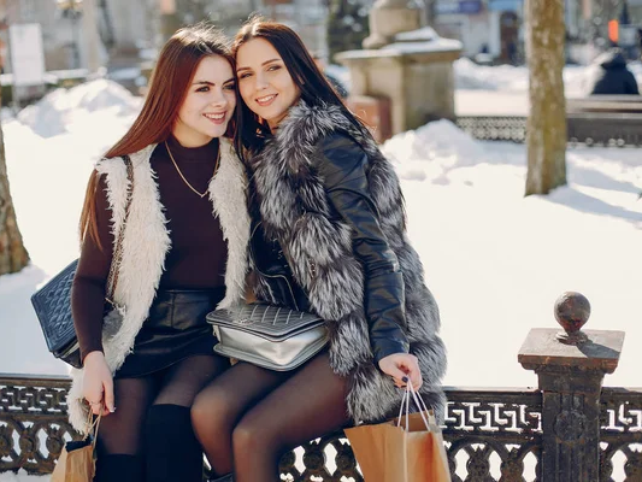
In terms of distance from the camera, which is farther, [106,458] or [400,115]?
[400,115]

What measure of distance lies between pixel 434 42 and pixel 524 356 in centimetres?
1148

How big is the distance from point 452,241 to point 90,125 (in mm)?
8923

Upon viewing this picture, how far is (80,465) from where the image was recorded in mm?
3196

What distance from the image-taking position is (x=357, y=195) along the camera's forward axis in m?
3.33

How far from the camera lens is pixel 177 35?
3.55 m

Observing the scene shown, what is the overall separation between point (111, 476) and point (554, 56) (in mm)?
8268

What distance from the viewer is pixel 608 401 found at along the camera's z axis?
11.7 feet

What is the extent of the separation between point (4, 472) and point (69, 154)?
8.98 metres

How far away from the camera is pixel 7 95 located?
24704mm

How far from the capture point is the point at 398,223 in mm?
3510

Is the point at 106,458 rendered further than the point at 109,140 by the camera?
No

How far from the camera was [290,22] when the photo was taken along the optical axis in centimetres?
4603

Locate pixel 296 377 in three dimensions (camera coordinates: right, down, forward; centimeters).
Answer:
(-8, 46, 331)

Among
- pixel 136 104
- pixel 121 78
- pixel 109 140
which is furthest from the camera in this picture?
pixel 121 78

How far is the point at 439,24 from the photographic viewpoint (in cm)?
4979

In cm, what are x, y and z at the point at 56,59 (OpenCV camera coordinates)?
(-1206, -825, 4485)

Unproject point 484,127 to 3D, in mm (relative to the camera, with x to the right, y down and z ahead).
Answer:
(2459, -1709, 14809)

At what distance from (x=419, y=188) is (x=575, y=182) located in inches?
69.2

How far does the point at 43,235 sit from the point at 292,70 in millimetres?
5665

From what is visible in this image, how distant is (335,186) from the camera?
11.0ft

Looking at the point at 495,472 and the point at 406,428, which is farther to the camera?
the point at 495,472

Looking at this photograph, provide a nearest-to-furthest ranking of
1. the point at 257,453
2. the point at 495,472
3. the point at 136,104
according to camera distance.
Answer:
the point at 257,453 → the point at 495,472 → the point at 136,104
